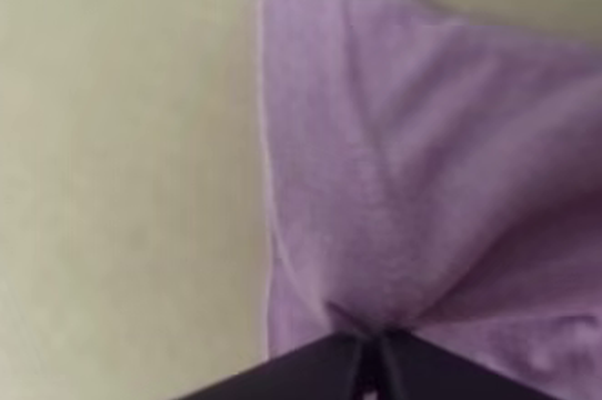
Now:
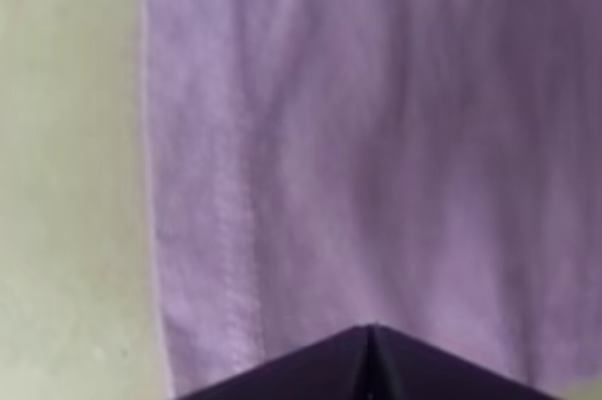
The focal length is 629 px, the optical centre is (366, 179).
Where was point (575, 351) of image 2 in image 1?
out of view
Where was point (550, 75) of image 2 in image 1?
out of view
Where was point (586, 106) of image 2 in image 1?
out of view
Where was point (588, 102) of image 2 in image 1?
out of view
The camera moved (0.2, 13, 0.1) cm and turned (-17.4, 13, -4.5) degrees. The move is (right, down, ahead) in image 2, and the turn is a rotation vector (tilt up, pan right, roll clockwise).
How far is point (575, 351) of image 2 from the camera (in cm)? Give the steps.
Match in image 1: out of view, so can't triangulate
Depth by eye ≈ 20.1 cm
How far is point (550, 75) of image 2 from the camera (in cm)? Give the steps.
Match in image 1: out of view, so can't triangulate
Depth by eye ≈ 20.1 cm
